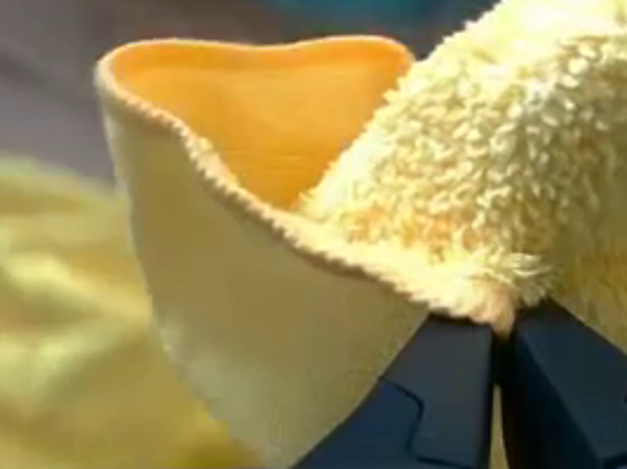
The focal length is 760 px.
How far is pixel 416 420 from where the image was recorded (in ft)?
0.221

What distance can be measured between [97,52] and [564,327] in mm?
343

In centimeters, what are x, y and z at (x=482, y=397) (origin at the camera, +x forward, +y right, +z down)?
(7.2, 1.6, 1.5)

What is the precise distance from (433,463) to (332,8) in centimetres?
31.1

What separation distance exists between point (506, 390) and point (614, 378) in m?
0.019

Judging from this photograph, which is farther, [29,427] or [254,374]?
[29,427]

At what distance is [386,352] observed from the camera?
103 millimetres

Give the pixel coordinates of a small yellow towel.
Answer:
(607,186)

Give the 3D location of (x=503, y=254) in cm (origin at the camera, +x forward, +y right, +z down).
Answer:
(9.6, 2.4, 0.3)

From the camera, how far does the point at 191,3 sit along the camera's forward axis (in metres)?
0.371

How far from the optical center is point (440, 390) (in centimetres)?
7.2

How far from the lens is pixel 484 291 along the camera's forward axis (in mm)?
93

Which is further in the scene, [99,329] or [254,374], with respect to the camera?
[99,329]

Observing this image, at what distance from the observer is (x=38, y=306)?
1.156 feet

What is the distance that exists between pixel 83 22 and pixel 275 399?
1.036ft

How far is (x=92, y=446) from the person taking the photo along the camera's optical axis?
13.59 inches

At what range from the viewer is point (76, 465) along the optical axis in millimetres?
351
